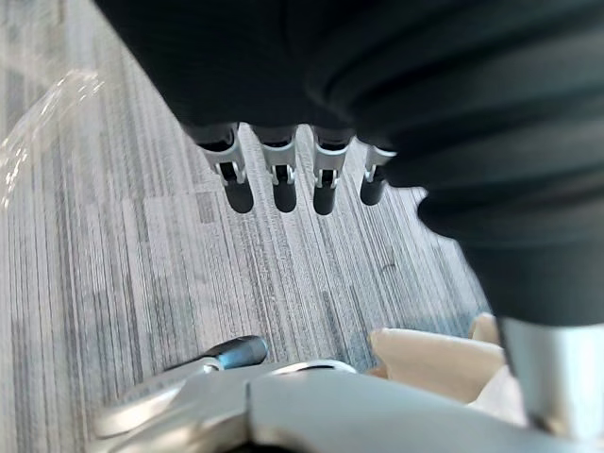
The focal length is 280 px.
1. Hey, which is nearer the camera, point column 242, row 175 or point column 493, row 252?
[1] point column 242, row 175
[2] point column 493, row 252
[2] point column 493, row 252
2. Hey, which is nearer the camera, point column 105, row 213 or point column 328, row 395?
[1] point column 328, row 395
[2] point column 105, row 213
[1] point column 328, row 395
3. How far away from the viewer does point column 296, row 326 sit?
[1] 151 cm
[2] 59 cm
[3] 94 cm
[4] 244 cm
[2] 59 cm
4. Along the viewing direction, how far away is point column 147, row 203?
[1] 111 cm
[2] 56 cm
[3] 217 cm
[2] 56 cm
